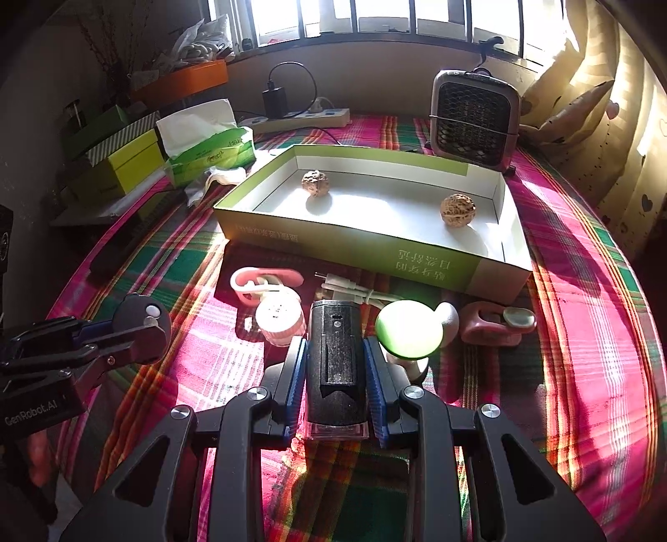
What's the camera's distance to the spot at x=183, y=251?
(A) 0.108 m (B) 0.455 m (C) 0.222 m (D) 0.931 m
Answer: (C) 0.222 m
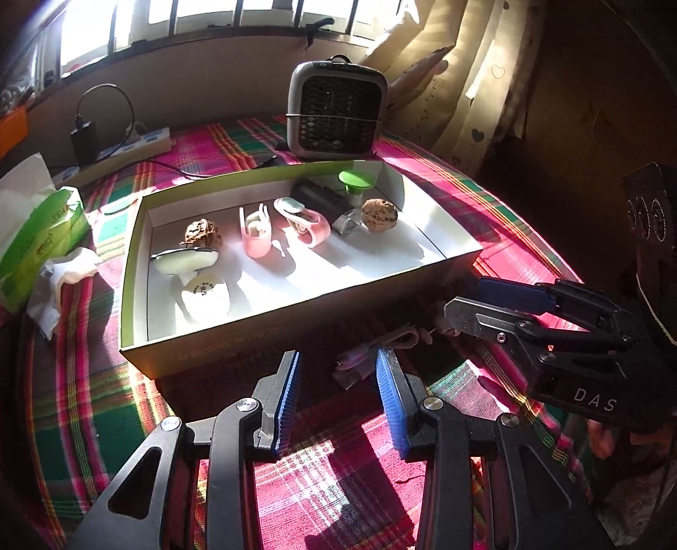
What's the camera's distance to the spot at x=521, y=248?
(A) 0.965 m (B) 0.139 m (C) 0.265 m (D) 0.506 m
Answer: (C) 0.265 m
